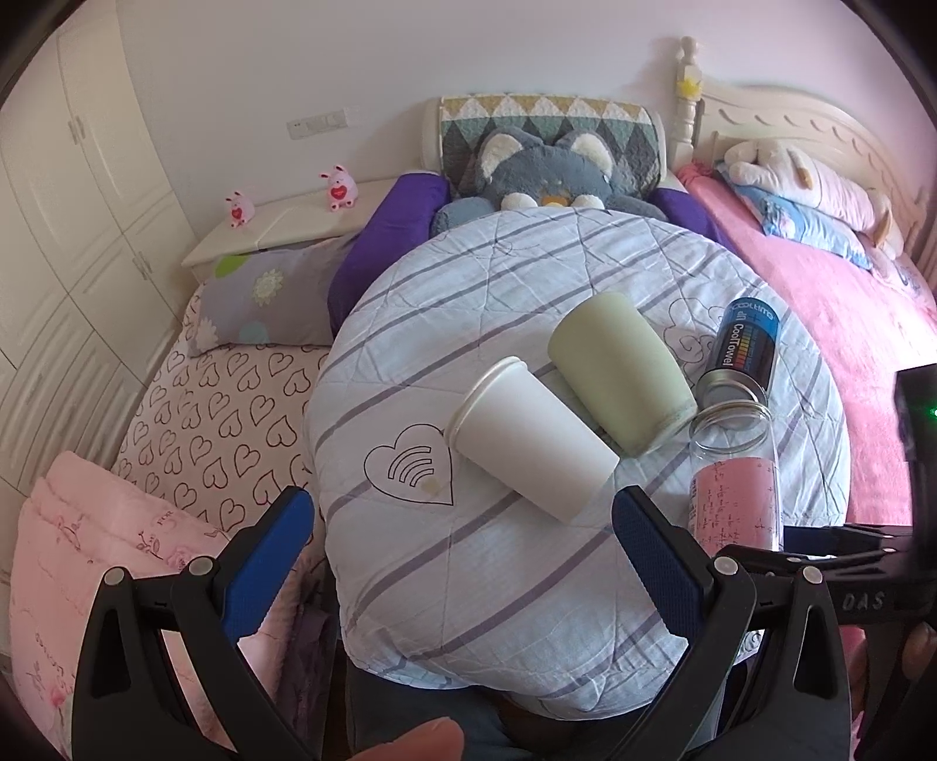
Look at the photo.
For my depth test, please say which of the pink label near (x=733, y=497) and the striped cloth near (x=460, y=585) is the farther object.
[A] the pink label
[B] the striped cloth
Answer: B
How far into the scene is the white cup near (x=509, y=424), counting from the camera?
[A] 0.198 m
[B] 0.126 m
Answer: A
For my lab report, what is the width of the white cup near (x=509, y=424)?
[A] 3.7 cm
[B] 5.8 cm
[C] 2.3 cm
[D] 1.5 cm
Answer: B
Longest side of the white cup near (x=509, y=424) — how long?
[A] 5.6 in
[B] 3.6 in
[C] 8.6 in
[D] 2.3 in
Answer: B
